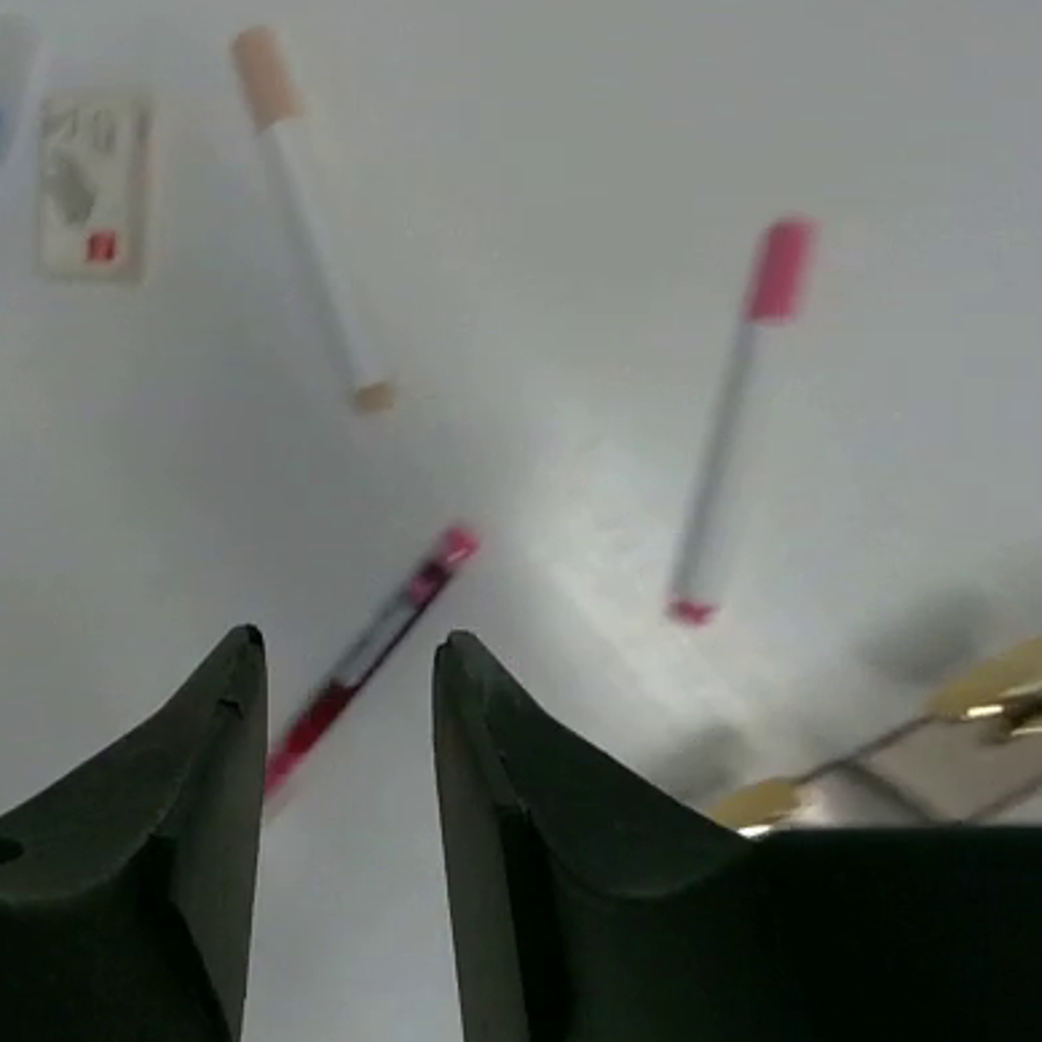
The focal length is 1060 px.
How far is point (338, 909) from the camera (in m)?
0.33
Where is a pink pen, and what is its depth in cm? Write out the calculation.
Position in the image: (783, 263)
Edges: (686, 624), (795, 220)
Apparent size = sqrt((795 - 686)^2 + (624 - 220)^2) = 418 px
Physical size: about 12.5 cm
Depth = focal length * physical size / apparent size = 1060 * 12.5 / 418 = 31.7 cm
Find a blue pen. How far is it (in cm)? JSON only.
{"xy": [14, 44], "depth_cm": 33.6}
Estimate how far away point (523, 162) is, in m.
0.32
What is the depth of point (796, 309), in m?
0.31
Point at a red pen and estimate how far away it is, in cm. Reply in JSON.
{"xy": [454, 545], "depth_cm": 32.5}
